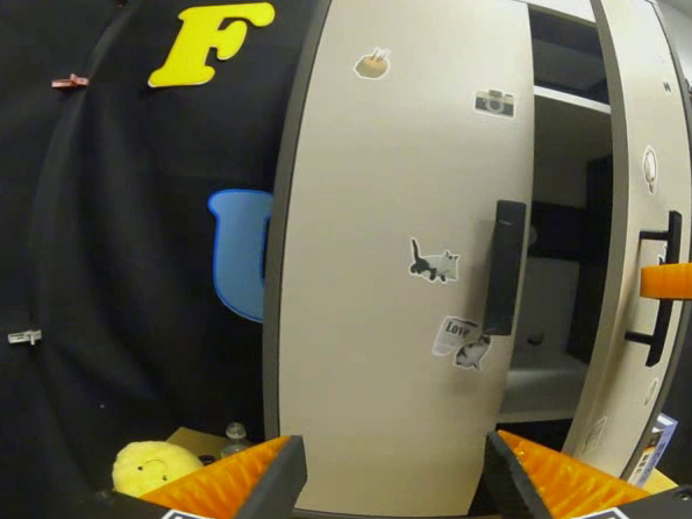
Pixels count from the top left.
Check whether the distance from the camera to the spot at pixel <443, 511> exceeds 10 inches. yes
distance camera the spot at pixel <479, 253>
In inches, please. Roughly 13.8 inches.
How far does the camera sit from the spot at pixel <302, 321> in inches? 14.7 inches, roughly.
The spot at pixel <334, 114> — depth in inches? Its depth is about 14.1 inches.
